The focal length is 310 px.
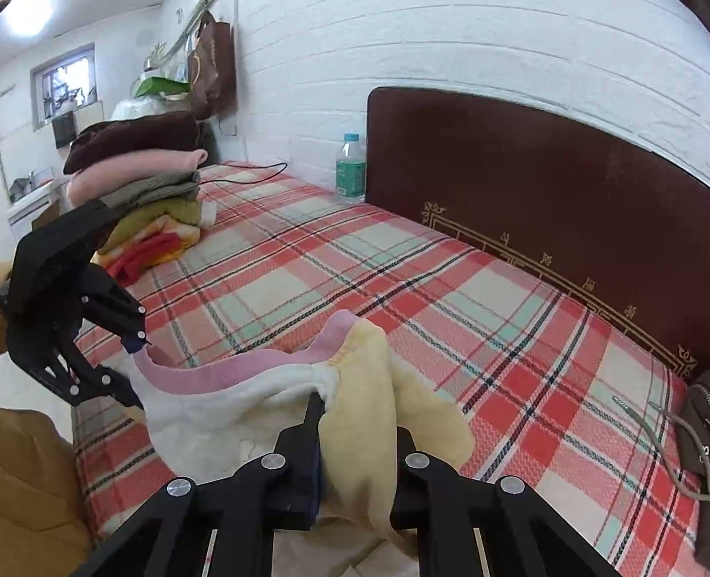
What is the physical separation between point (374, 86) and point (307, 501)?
674 millimetres

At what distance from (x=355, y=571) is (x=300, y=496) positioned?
5.88 inches

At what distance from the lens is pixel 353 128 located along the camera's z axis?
637 mm

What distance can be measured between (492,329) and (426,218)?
11.78 inches

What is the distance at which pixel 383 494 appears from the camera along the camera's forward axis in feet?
0.214

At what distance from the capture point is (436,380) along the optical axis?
0.901ft

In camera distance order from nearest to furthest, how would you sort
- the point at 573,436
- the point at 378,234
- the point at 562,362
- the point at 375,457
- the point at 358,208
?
1. the point at 375,457
2. the point at 573,436
3. the point at 562,362
4. the point at 378,234
5. the point at 358,208

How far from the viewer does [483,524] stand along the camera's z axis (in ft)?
0.188

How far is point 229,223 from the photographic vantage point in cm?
58.6

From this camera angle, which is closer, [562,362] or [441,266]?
[562,362]

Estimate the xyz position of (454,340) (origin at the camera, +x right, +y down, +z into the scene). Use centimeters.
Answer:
(10.7, 5.4, 31.8)

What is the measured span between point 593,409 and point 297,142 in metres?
0.882

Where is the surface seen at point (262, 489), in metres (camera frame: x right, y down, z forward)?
(-0.022, 0.047, 0.060)

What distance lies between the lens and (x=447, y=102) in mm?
432

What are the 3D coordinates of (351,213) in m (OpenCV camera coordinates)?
(-0.007, -0.146, 0.597)

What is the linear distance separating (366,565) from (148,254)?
529 mm

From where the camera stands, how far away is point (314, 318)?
0.346 m

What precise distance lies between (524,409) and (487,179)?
349mm

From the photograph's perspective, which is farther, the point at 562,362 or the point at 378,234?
the point at 378,234

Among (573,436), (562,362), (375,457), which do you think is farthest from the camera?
(562,362)

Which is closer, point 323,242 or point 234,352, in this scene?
point 234,352

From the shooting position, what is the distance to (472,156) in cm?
44.4

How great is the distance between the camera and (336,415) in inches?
3.64
